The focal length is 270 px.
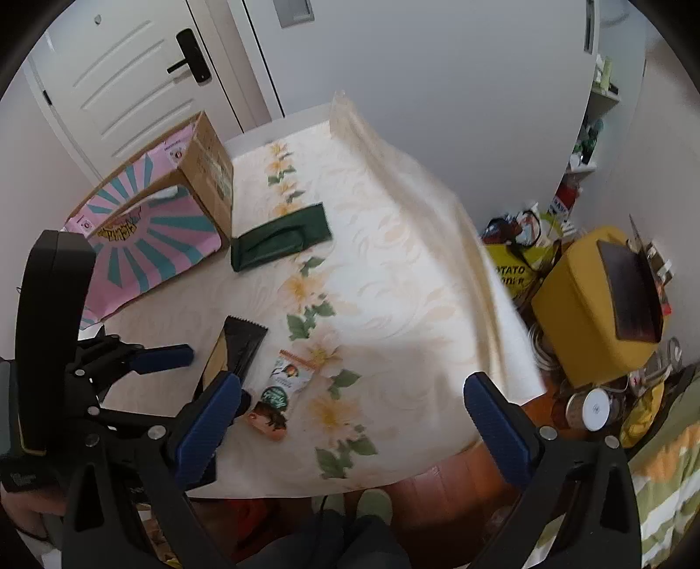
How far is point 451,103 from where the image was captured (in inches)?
14.46

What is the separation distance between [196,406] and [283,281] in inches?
5.74

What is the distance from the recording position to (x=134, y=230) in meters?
0.179

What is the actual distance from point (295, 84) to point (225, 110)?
33.36 inches

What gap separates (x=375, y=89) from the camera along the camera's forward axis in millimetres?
323

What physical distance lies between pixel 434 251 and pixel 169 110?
3.984 ft

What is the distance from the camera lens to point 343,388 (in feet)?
0.539

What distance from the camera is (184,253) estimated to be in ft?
0.742

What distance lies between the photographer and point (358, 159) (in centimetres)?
27.1

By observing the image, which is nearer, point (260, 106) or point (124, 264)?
point (124, 264)

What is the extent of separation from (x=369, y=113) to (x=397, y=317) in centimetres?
36.0

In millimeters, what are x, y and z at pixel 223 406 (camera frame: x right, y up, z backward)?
(-49, -41, -89)

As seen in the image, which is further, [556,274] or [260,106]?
[260,106]

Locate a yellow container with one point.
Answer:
[586, 307]

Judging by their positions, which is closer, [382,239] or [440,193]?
[440,193]

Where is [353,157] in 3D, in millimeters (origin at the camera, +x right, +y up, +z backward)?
(4, 162, -278)

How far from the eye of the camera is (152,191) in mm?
161

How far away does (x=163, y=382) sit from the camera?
186 millimetres
